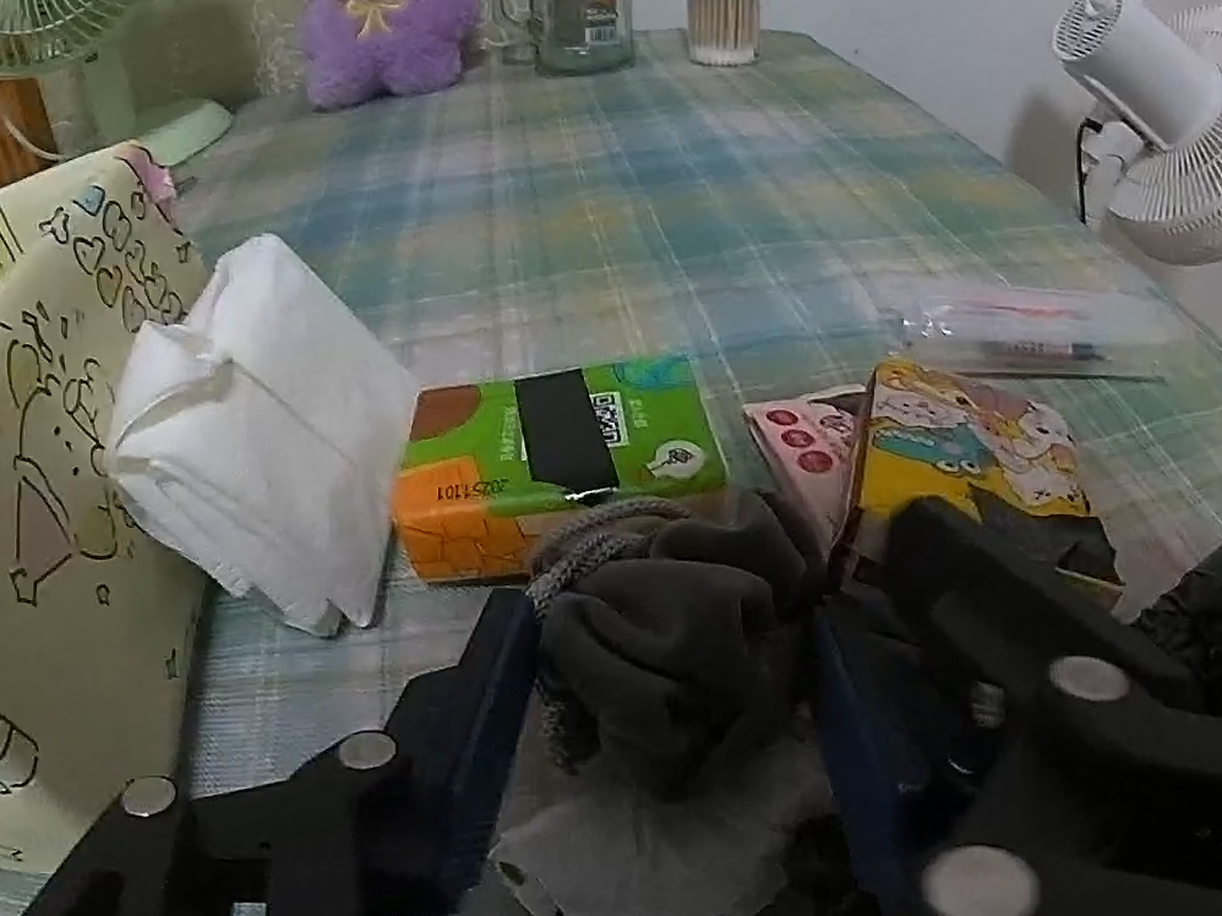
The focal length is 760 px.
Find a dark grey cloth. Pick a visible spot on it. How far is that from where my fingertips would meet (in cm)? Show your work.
Where the fingertips would meet: at (660, 611), depth ≈ 13.1 cm
Dark grey cloth: at (677, 644), depth ≈ 10.5 cm
Ahead = object depth − fingertip depth = 10.5 − 13.1 = -2.6 cm
Right of the fingertips ≈ 0.3 cm
Down from the fingertips ≈ -0.2 cm
Distance = √(ahead² + right² + down²) = √((-2.6)² + 0.3² + (-0.2)²) = 2.6 cm
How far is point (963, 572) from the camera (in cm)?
8.8
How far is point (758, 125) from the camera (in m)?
0.405
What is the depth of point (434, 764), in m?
0.074
